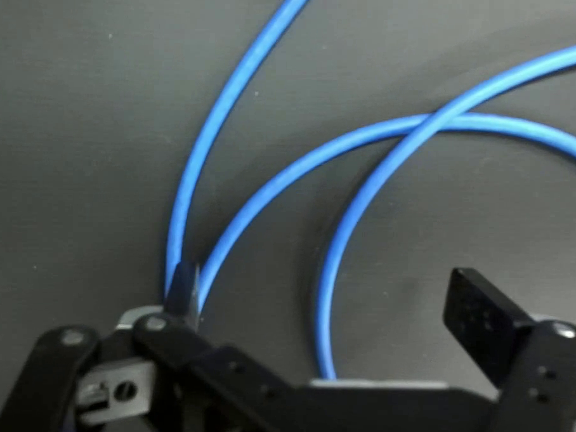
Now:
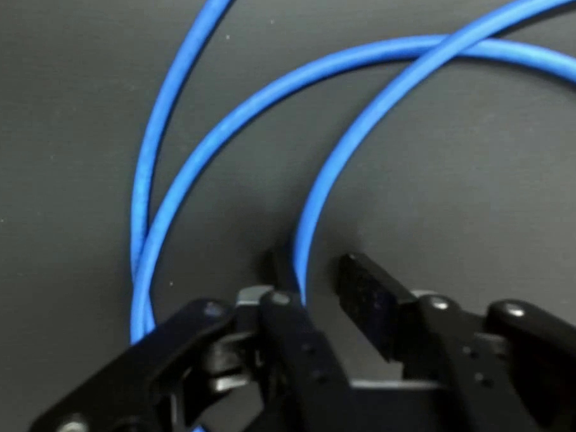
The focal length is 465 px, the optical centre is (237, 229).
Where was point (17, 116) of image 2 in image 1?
[53, 168]
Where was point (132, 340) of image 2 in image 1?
hidden
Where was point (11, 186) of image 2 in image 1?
[46, 234]
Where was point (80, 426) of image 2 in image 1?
on the gripper
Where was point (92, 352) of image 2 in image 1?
hidden
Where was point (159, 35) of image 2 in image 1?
[193, 92]
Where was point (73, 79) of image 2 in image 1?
[110, 133]
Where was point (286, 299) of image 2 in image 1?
on the gripper
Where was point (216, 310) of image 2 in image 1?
on the gripper
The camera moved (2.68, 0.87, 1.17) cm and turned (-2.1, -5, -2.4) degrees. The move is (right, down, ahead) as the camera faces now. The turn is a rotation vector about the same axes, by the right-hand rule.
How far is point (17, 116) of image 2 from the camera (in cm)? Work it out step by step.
Match in image 1: (53, 168)
Lens distortion: small
Corrected for the turn = (53, 168) rotated by (2.1, 5, 2.4) degrees = (101, 146)
Shift in x = 101 - 17 = 84 px
Pixels from centre = 101 - 237 = -136 px
Depth = (focal length × move right - pixels from centre × move ahead) / shift = (465 × 2.68 - (-136) × 1.17) / 84 = (1246.2 - (-159.12)) / 84 = 1405.32 / 84 = 16.7 cm
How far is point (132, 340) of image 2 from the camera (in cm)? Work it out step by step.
Match in image 1: hidden, so can't triangulate
Estimated depth ≈ 17.8 cm
